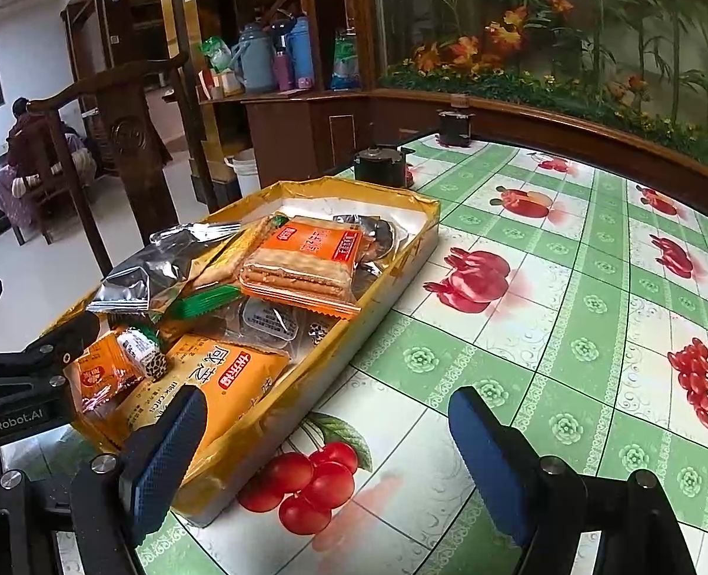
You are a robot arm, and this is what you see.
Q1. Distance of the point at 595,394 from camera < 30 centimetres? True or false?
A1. true

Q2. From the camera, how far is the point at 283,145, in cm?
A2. 157.3

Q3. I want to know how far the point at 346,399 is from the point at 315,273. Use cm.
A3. 7.6

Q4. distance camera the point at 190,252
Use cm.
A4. 21.7

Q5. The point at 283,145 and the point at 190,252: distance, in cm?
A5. 151.5

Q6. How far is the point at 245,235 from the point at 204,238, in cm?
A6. 2.9

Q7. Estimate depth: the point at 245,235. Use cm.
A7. 24.6

